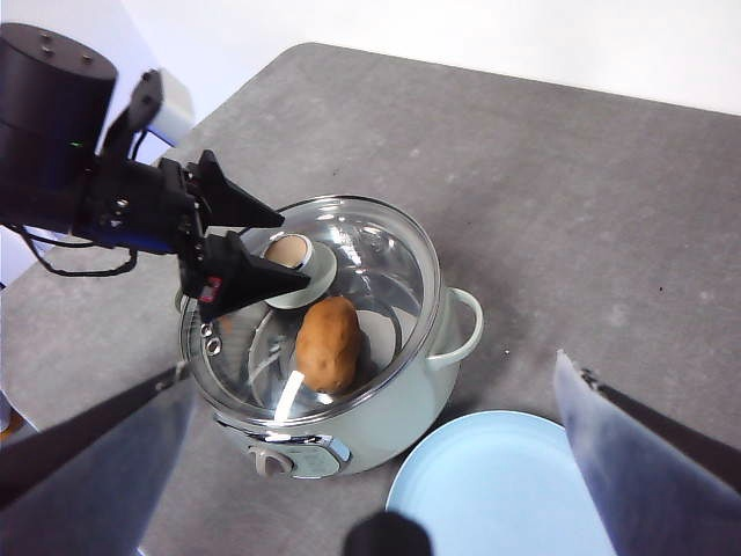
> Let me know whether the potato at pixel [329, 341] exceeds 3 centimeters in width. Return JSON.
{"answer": true}
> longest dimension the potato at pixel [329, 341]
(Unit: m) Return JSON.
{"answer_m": 0.091}
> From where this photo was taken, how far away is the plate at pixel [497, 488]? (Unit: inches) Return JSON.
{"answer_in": 18.0}
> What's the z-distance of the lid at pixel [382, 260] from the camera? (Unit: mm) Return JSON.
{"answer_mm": 529}
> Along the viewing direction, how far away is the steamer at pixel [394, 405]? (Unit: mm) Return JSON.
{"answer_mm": 419}
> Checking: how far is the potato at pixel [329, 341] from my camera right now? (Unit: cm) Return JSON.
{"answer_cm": 46.6}
